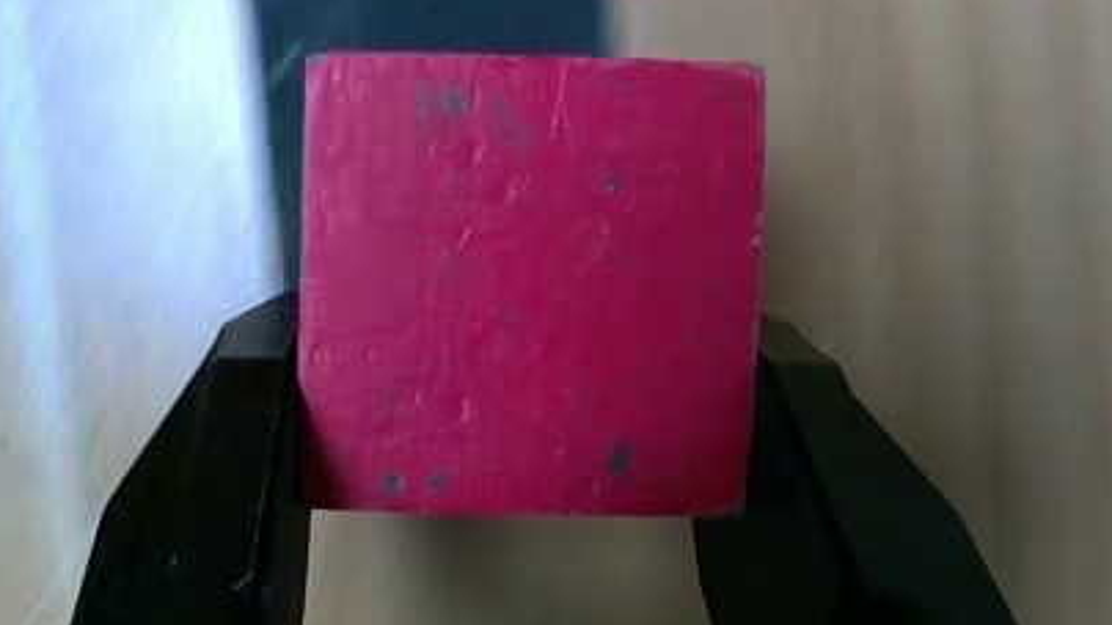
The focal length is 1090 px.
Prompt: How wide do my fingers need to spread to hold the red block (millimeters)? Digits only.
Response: 43

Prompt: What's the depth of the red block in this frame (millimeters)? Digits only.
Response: 100

